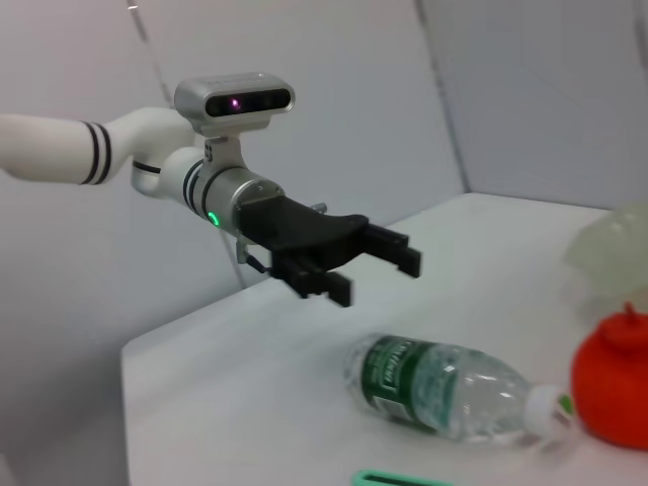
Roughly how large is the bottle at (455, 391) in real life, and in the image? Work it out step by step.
Real size ≈ 17.4 cm
Edge pixels: (345, 363), (574, 423)
Size in the image = sqrt((574 - 345)^2 + (423 - 363)^2) = 237 px
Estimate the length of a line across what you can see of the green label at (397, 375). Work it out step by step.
Real size ≈ 5.9 cm
Edge pixels: (395, 418), (399, 337)
Size in the image = sqrt((399 - 395)^2 + (418 - 337)^2) = 81 px
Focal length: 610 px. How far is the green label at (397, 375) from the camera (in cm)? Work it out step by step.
Distance = focal length * real size / size in the image = 610 * 5.9 / 81 = 44.4 cm
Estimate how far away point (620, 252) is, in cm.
55.2
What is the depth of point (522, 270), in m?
0.665
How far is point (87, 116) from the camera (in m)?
0.840
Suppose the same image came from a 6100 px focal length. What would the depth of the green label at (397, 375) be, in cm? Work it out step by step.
Distance = focal length * real size / size in the image = 6100 * 5.9 / 81 = 444.3 cm
